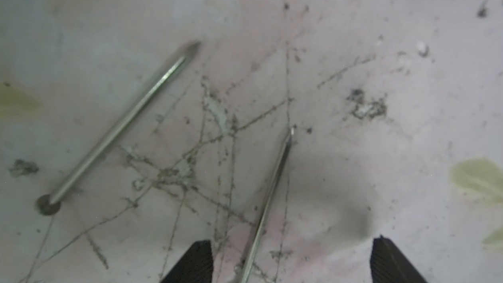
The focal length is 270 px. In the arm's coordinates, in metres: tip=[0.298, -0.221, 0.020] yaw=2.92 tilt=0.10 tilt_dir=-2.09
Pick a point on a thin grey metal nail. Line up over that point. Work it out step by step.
Thin grey metal nail: pixel (48, 203)
Spot straight below the gripper: (291, 237)
Error right in the picture ≈ -0.082 m
Error up in the picture ≈ 0.019 m
Picture right, in the arm's axes = (cos(yaw), sin(yaw)) = (cos(2.92), sin(2.92)) = (-0.976, 0.220)
Picture up, in the arm's axes = (-sin(yaw), cos(yaw)) = (-0.220, -0.976)
Move = error right · picture right + error up · picture up = -0.082 · (-0.976, 0.220) + 0.019 · (-0.220, -0.976) = (0.076, -0.037) m
New position = tip + move = (0.298, -0.221) + (0.076, -0.037) = (0.374, -0.258) m
Distance to move = √(0.076² + (-0.037)²) = 0.085 m
Lined up before moving (within 0.02 m)? 0.085 ≥ 0.02, so no
